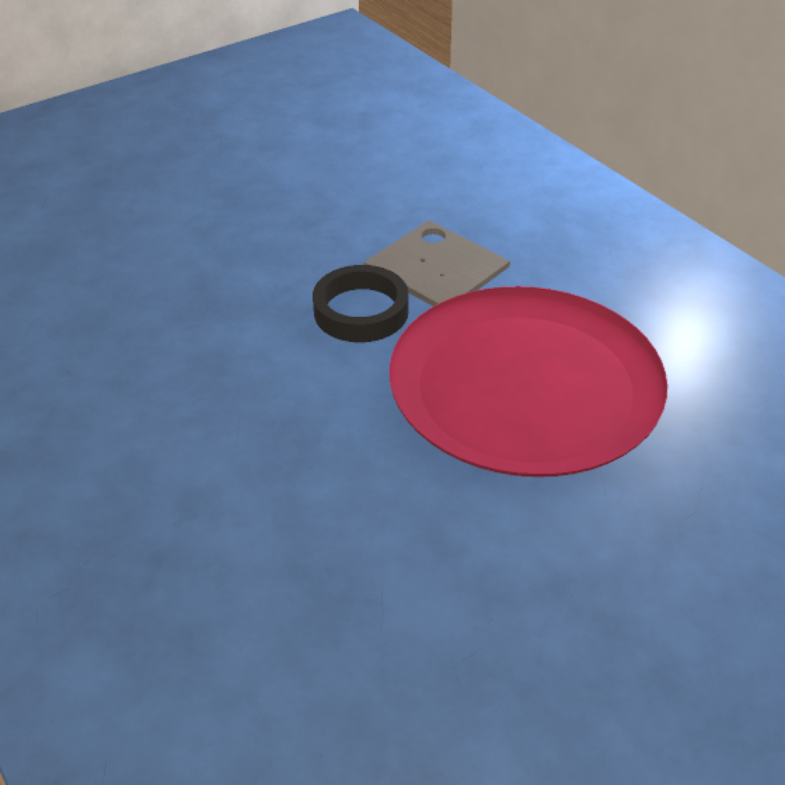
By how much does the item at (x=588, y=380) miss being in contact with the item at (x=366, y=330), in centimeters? 2
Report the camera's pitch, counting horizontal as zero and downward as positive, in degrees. 44
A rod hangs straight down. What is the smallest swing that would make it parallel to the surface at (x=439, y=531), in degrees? 90
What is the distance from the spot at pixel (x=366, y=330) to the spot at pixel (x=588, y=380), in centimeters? 22
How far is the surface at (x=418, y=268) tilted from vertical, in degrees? 88
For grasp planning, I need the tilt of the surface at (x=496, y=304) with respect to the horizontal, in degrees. 24
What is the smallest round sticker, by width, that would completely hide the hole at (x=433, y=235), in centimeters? 3
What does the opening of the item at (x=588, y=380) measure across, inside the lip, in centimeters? 26
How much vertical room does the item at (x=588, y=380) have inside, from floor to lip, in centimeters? 2
